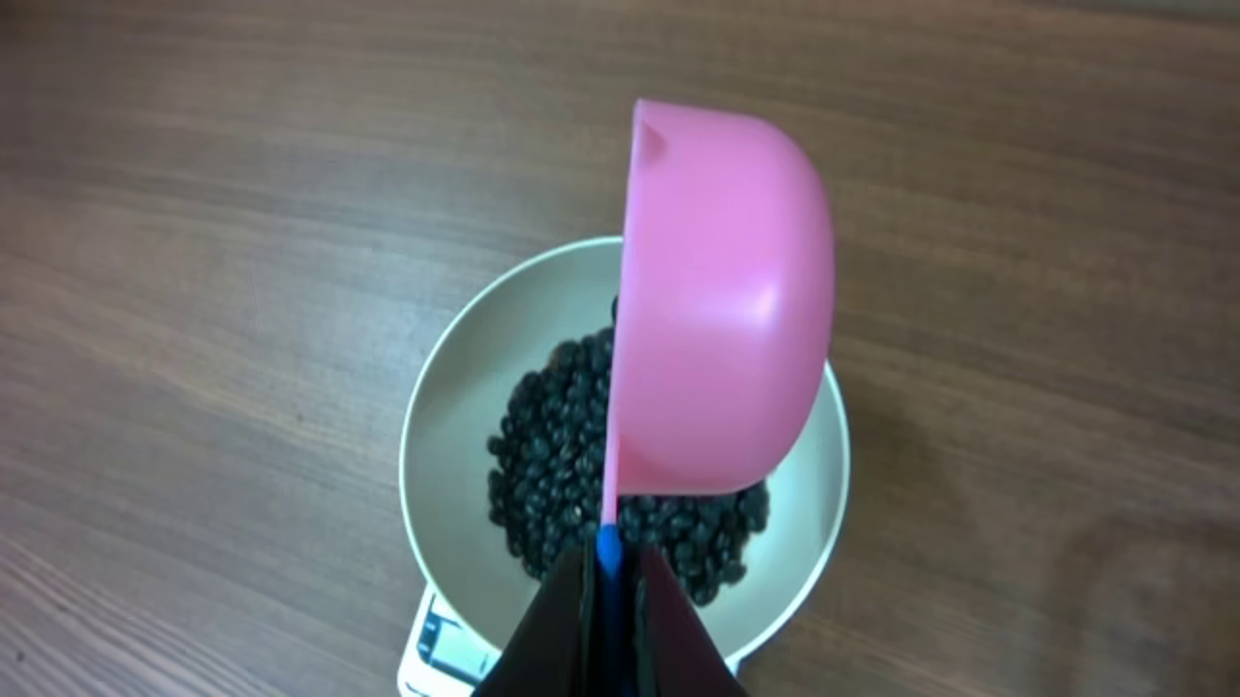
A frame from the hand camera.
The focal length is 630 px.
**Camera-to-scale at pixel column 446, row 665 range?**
30.0 centimetres.

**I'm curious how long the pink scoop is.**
6.0 centimetres.

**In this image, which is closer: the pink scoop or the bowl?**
The pink scoop.

